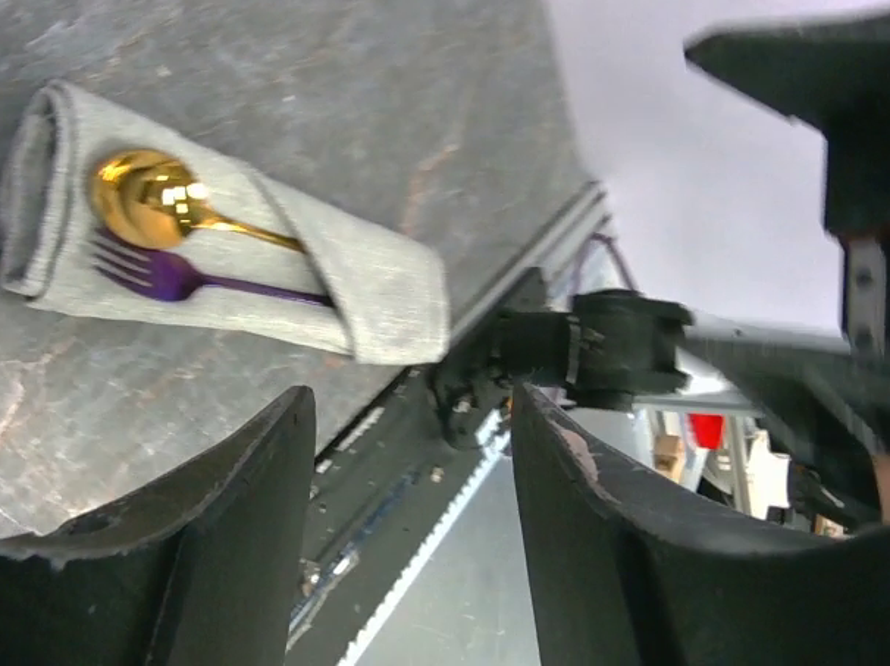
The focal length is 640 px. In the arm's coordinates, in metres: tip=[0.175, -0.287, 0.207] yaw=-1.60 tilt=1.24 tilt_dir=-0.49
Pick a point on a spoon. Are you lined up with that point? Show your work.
Spoon: pixel (150, 203)
Where the gripper would land, going straight down: (52, 399)
Gap right in the picture ≈ 0.019 m
Gap up in the picture ≈ 0.083 m
Picture right, in the arm's axes = (cos(yaw), sin(yaw)) = (cos(-1.60), sin(-1.60)) = (-0.029, -1.000)
Picture up, in the arm's axes = (-sin(yaw), cos(yaw)) = (1.000, -0.029)
Move = gap right × picture right + gap up × picture up = 0.019 × (-0.029, -1.000) + 0.083 × (1.000, -0.029) = (0.082, -0.021) m
Goal = tip + move = (0.175, -0.287) + (0.082, -0.021) = (0.257, -0.308) m
Length of the move = √(0.082² + (-0.021)²) = 0.085 m
Lined up (within 0.02 m)? 0.085 ≥ 0.02, so no
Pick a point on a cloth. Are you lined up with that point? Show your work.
Cloth: pixel (367, 266)
Where the gripper would land, going straight down: (52, 399)
Gap right in the picture ≈ 0.166 m
Gap up in the picture ≈ 0.080 m
Picture right, in the arm's axes = (cos(yaw), sin(yaw)) = (cos(-1.60), sin(-1.60)) = (-0.029, -1.000)
Picture up, in the arm's axes = (-sin(yaw), cos(yaw)) = (1.000, -0.029)
Move = gap right × picture right + gap up × picture up = 0.166 × (-0.029, -1.000) + 0.080 × (1.000, -0.029) = (0.075, -0.168) m
Goal = tip + move = (0.175, -0.287) + (0.075, -0.168) = (0.250, -0.455) m
Length of the move = √(0.075² + (-0.168)²) = 0.184 m
Lined up (within 0.02 m)? 0.184 ≥ 0.02, so no
